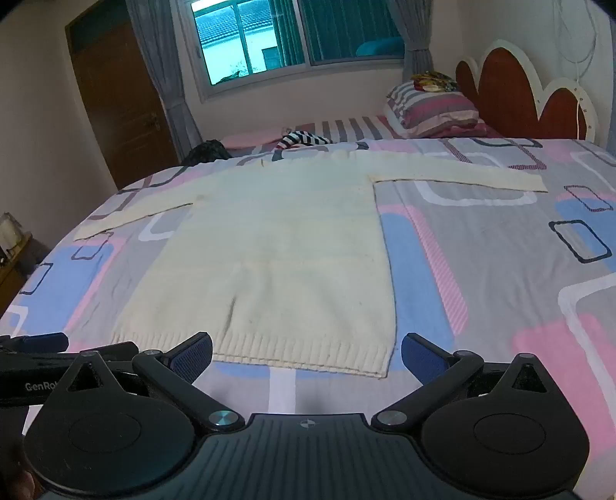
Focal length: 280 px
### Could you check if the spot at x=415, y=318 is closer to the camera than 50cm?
Yes

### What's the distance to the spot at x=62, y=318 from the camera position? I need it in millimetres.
367mm

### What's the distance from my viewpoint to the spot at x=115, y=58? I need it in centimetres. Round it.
155cm

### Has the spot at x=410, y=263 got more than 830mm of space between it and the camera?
No

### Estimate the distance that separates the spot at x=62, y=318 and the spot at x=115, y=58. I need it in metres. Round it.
2.52m

